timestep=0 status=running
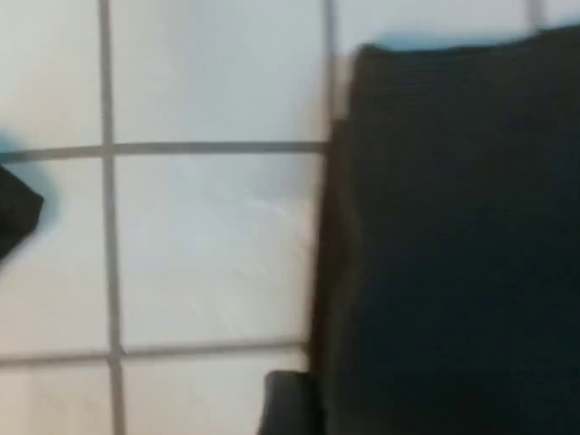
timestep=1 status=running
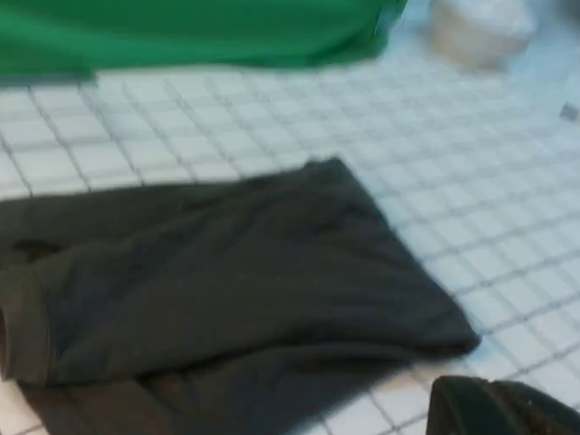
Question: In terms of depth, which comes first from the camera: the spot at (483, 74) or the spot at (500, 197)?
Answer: the spot at (500, 197)

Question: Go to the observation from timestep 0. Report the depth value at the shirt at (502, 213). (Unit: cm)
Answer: 17 centimeters

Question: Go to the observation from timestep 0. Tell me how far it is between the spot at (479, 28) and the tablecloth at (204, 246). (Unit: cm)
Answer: 8 centimeters

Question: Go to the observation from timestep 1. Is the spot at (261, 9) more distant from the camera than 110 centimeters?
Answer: no

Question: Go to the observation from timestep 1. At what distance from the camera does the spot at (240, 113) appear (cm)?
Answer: 72 centimeters

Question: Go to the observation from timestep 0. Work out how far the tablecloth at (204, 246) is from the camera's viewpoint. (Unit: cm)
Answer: 15 centimeters

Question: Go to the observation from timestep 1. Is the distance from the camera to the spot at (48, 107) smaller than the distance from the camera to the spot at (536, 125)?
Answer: yes

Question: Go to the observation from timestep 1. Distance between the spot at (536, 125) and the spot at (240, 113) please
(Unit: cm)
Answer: 38 centimeters

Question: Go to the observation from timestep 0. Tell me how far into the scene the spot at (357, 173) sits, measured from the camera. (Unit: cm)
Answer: 16 centimeters

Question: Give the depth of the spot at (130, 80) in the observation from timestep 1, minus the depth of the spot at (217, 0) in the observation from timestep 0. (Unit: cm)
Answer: 53 centimeters

